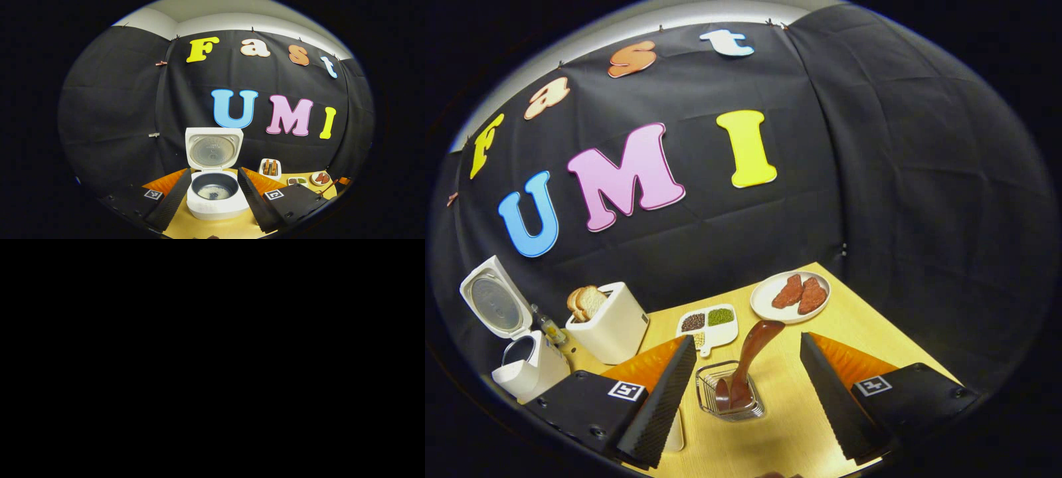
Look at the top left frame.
Quick check: how far is the spot at pixel column 222, row 159 from the spot at pixel column 179, row 87? In cm, please. Answer: Just about 67.0 centimeters.
Depth estimate for the spot at pixel column 179, row 87, please. In cm, please. Answer: It's about 77.7 centimeters away.
At what distance from the camera does the spot at pixel column 222, row 159 appear? In cm, please. Answer: 47.5 centimeters.
Estimate how far from the lens the spot at pixel column 173, row 197 is. In cm, please. Answer: The depth is 6.9 centimeters.
how far is it the spot at pixel column 177, row 165 to the spot at pixel column 150, row 161
In cm, please. Answer: Roughly 25.4 centimeters in a straight line.
What's the depth to the spot at pixel column 177, row 165? In cm, please. Answer: 86.2 centimeters.
closer to camera: the spot at pixel column 283, row 190 or the spot at pixel column 129, row 130? Answer: Pretty sure it's the spot at pixel column 283, row 190.
Taking 200 centimeters as the threshold, is the spot at pixel column 150, row 161 beyond it from the camera? Return a boolean. Answer: False
